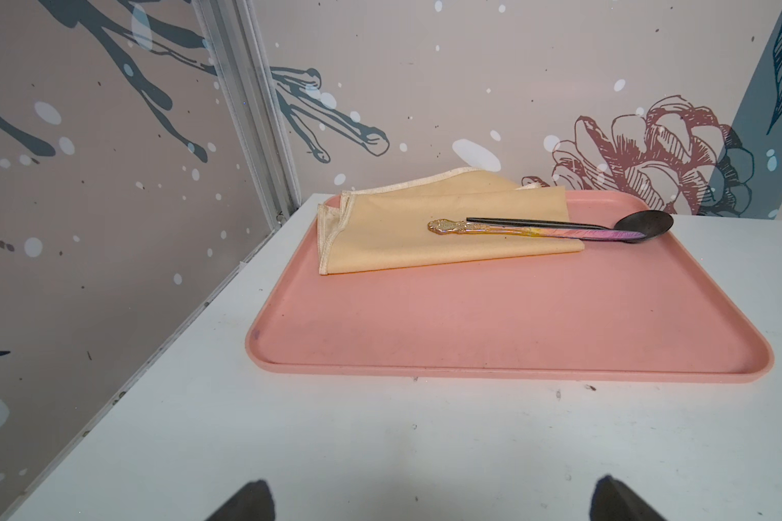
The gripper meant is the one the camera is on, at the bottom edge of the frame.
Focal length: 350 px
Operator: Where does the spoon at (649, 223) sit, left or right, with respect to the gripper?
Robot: right
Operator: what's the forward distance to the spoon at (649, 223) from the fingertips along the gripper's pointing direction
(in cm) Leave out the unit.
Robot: 29.2
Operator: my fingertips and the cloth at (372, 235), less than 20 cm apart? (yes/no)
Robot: no
